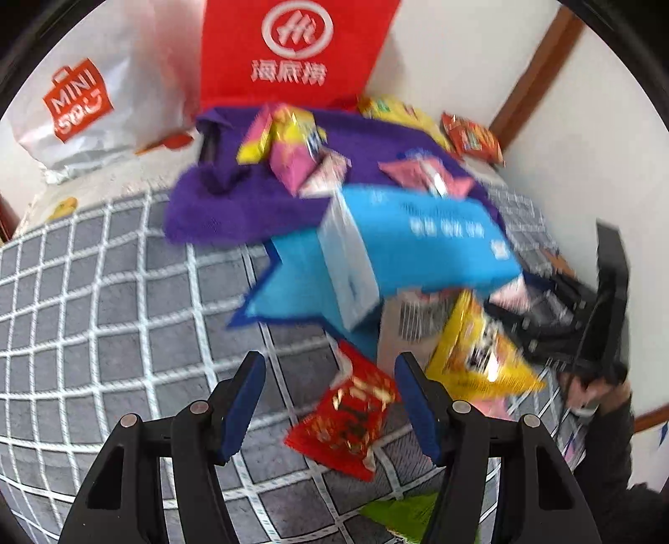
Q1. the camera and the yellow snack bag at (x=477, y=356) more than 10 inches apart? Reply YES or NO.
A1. NO.

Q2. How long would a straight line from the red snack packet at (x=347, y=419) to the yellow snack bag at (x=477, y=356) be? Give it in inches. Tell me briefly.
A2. They're about 3.4 inches apart.

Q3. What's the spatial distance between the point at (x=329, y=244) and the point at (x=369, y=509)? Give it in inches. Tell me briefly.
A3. The distance is about 7.2 inches.

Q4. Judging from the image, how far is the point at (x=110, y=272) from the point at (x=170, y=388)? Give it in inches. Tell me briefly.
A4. Looks like 4.1 inches.

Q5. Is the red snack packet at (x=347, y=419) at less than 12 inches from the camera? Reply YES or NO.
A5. YES.

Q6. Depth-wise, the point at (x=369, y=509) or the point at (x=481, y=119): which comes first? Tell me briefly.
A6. Looks like the point at (x=369, y=509).

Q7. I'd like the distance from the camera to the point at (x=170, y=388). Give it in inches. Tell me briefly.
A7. The depth is 4.9 inches.

